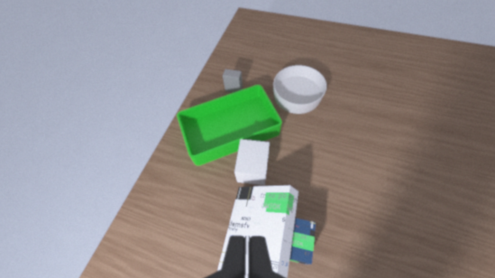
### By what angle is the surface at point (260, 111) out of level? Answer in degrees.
1

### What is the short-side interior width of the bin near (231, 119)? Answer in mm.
113

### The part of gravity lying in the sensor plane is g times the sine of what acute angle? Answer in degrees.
30

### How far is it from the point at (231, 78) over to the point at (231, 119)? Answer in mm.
96

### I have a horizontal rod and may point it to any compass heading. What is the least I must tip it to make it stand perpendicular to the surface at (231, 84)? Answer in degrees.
0

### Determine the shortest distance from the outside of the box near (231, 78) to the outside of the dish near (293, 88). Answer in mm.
78

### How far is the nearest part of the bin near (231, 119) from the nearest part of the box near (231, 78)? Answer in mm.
25

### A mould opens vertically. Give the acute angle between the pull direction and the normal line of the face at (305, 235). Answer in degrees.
0

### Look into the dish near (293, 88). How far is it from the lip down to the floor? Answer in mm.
30

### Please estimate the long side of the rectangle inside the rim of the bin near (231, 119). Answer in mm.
193

